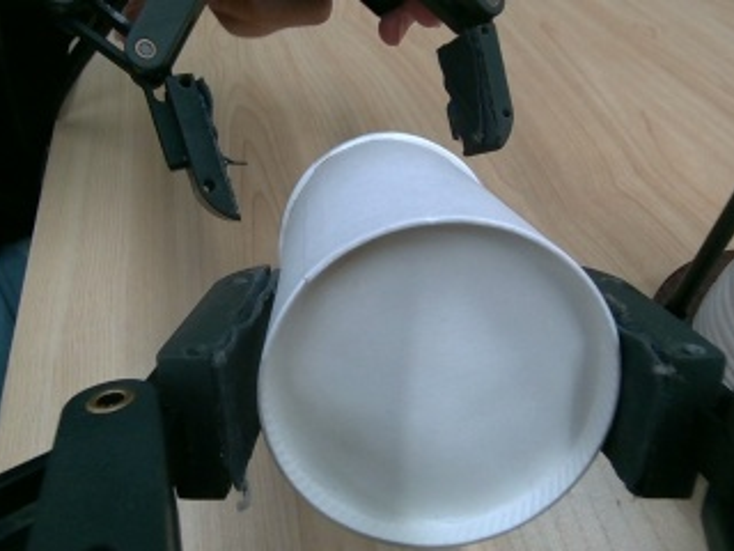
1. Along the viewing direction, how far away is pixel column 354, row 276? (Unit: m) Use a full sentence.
The picture puts pixel column 354, row 276 at a depth of 0.072 m.
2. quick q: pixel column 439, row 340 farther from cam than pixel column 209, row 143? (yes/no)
No.
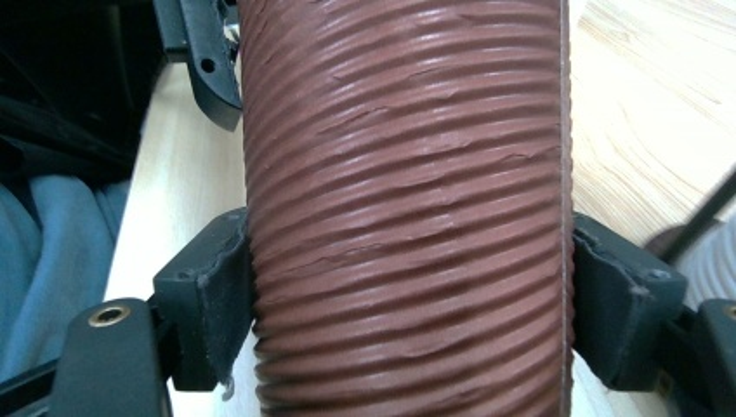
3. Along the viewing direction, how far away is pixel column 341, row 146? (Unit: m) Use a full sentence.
The picture puts pixel column 341, row 146 at a depth of 0.061 m.
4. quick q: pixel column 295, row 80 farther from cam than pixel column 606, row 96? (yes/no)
No.
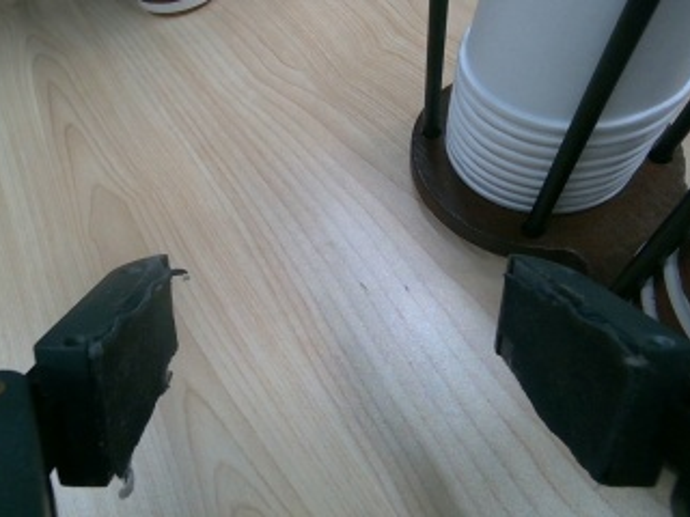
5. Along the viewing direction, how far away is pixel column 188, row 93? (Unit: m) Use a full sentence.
The picture puts pixel column 188, row 93 at a depth of 0.266 m.
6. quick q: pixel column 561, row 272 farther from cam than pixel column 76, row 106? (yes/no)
No.
